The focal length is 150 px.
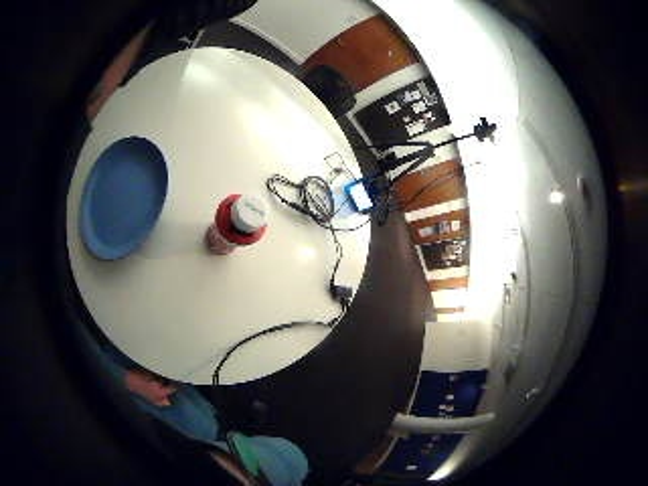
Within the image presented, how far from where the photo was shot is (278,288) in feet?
1.153

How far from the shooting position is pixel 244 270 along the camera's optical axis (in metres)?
0.303

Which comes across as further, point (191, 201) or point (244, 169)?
point (244, 169)

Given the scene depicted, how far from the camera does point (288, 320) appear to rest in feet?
1.139

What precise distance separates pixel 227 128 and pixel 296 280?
475 millimetres

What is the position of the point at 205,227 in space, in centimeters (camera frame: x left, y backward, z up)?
(25.3, -25.9, 1.3)

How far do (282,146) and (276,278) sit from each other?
42.2cm

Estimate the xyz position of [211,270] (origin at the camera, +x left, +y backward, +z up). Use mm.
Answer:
(234, -252, -72)

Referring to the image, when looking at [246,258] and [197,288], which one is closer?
[197,288]

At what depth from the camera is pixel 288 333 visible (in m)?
0.338

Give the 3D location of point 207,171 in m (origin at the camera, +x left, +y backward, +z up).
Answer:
(0.280, -0.276, 0.146)

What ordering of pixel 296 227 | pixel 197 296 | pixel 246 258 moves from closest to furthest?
pixel 197 296 → pixel 246 258 → pixel 296 227

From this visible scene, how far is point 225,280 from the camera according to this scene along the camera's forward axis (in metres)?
0.268

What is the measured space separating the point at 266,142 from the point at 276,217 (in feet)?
0.833

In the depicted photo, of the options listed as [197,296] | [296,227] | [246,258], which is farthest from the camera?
[296,227]

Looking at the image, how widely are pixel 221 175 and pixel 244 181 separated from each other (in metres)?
0.059

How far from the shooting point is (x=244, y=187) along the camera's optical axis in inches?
13.40

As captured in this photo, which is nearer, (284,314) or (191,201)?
(191,201)

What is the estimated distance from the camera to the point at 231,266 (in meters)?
0.285

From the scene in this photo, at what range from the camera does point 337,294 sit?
18.57 inches

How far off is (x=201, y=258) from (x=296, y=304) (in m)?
0.254

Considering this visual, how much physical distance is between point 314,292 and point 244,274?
21.1 centimetres

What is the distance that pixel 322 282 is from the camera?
46.2cm
